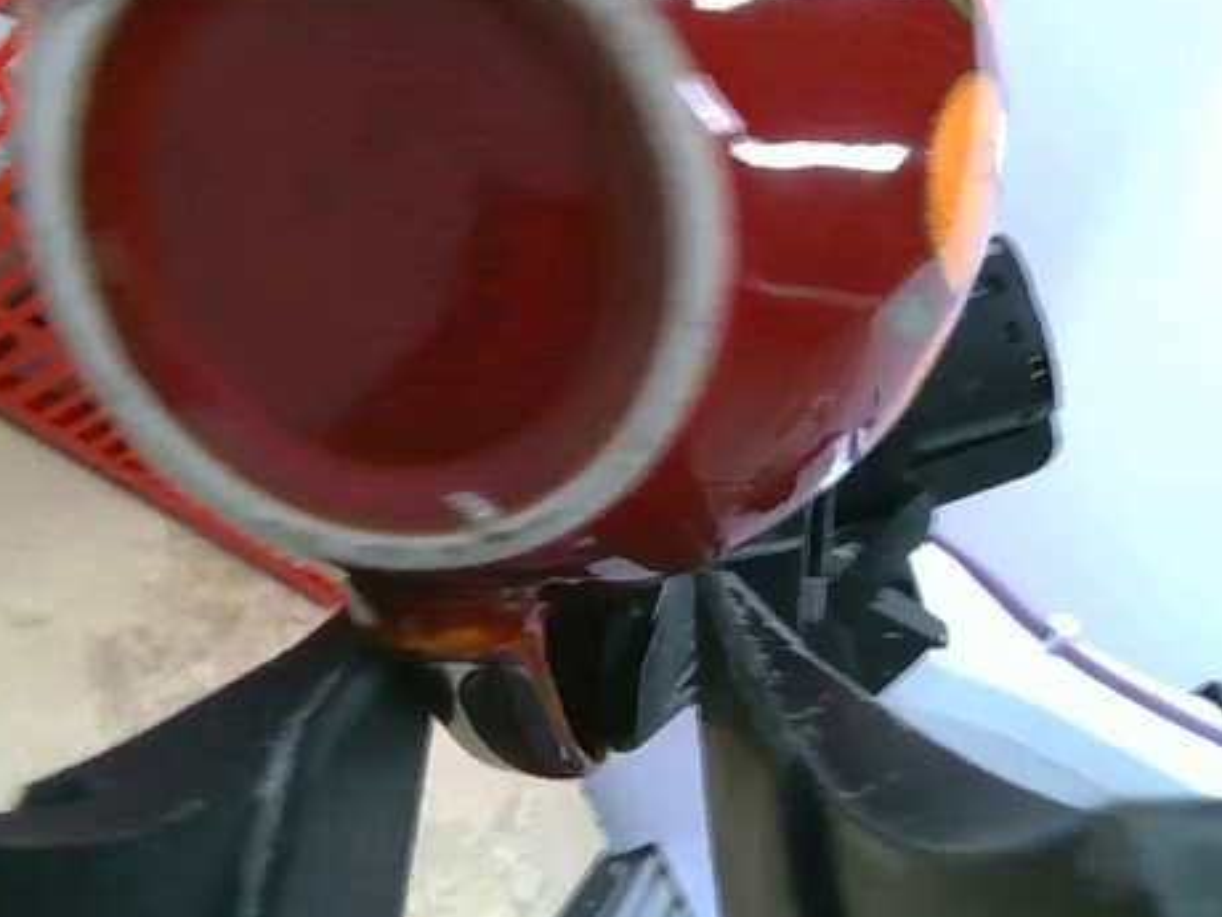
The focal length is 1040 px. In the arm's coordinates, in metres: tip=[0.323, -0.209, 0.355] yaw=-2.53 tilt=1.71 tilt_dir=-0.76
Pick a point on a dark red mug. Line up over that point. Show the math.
Dark red mug: pixel (514, 134)
Spot straight below the gripper: left of the picture
Error right in the picture ≈ -0.064 m (as if seen from straight overhead; perspective puts the point's pixel right of the landing spot)
Error up in the picture ≈ -0.036 m
Picture right, in the arm's axes = (cos(yaw), sin(yaw)) = (cos(-2.53), sin(-2.53)) = (-0.819, -0.574)
Picture up, in the arm's axes = (-sin(yaw), cos(yaw)) = (0.574, -0.819)
Move = error right · picture right + error up · picture up = -0.064 · (-0.819, -0.574) + (-0.036) · (0.574, -0.819) = (0.032, 0.066) m
Goal = tip + move = (0.323, -0.209) + (0.032, 0.066) = (0.355, -0.143) m
Distance to move = √(0.032² + 0.066²) = 0.073 m
Already lined up (within 0.02 m)? 0.073 ≥ 0.02, so no
